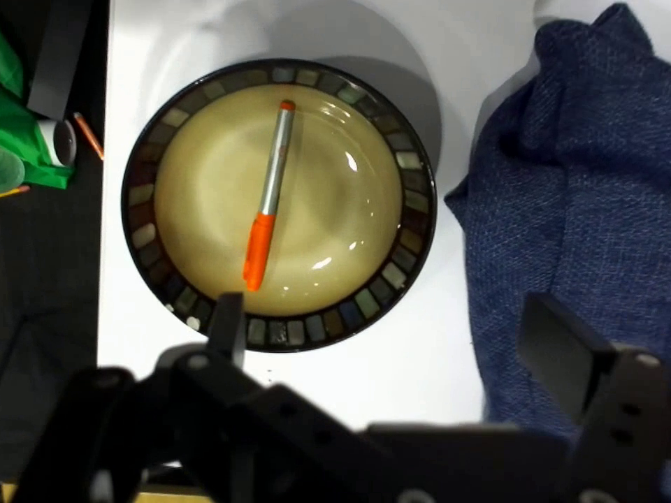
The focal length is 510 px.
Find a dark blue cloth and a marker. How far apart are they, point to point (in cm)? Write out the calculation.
Dark blue cloth: pixel (589, 200), depth ≈ 34.4 cm
Marker: pixel (263, 226), depth ≈ 36.2 cm
Difference across the image ≈ 22.0 cm
Depth difference = 36.2 - 34.4 = 1.8 cm
Distance = √(difference across the image² + depth difference²) = √(22.0² + 1.8²) = 22.1 cm
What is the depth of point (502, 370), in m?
0.423
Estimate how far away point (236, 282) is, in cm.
37.4
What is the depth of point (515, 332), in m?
0.407
